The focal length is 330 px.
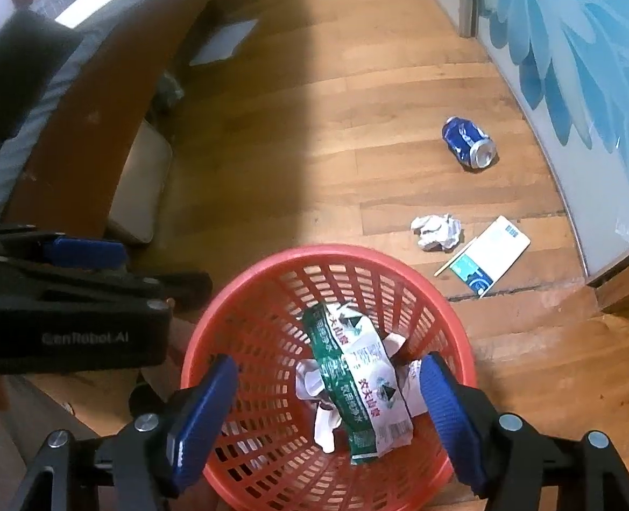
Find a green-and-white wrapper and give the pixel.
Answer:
(360, 390)

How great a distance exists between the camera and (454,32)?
0.740m

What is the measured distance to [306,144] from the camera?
693 millimetres

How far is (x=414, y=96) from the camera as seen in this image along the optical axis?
67.3 centimetres

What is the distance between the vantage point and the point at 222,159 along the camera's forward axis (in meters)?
0.748

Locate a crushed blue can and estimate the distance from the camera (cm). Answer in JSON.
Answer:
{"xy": [469, 142], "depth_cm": 53.9}

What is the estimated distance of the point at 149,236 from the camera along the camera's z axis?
71.6cm

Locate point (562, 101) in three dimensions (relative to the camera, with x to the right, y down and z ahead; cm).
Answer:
(42.8, -27.9, 40.9)

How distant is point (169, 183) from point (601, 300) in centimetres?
97.3

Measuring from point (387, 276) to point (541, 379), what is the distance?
14.07 inches

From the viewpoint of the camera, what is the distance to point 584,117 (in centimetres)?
35.8

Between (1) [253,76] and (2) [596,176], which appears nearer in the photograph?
(2) [596,176]

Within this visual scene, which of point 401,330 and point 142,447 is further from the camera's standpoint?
point 401,330

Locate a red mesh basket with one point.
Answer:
(328, 253)

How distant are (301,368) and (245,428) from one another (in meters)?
0.138

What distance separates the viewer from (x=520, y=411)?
40.1 centimetres

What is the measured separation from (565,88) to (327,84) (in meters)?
0.556

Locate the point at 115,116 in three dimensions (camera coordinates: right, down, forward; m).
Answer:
(-0.274, -0.194, 0.365)

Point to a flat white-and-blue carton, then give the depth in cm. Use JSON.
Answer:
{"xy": [492, 256], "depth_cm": 50.0}

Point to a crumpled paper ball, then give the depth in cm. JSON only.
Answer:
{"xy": [437, 231], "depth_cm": 51.8}

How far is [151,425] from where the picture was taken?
69 mm

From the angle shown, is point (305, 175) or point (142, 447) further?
point (305, 175)
